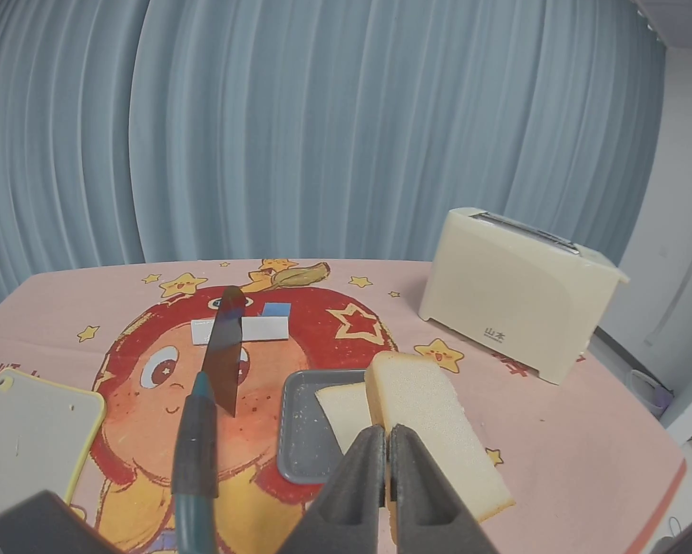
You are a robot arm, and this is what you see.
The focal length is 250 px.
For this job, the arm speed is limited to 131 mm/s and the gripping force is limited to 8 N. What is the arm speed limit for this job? 131 mm/s
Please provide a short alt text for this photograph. Robot gripper holding bread above a cartoon-patterned tablecloth
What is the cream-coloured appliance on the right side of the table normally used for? Toasting bread
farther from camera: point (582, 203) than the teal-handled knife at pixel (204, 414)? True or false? true
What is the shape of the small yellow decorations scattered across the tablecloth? Star-shaped
